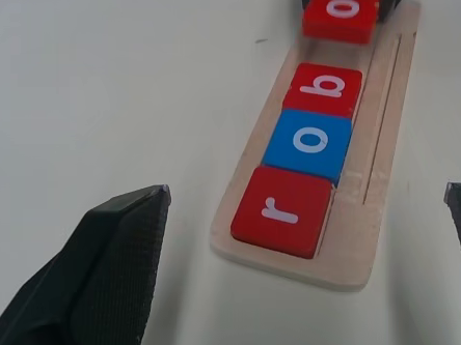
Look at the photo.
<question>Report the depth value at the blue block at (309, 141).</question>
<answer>It's roughly 15 cm from the lens.</answer>
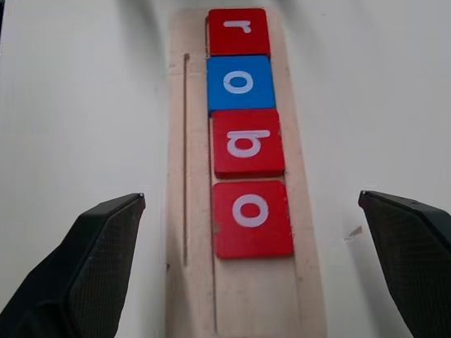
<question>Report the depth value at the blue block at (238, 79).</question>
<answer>It's roughly 14 cm from the lens.</answer>
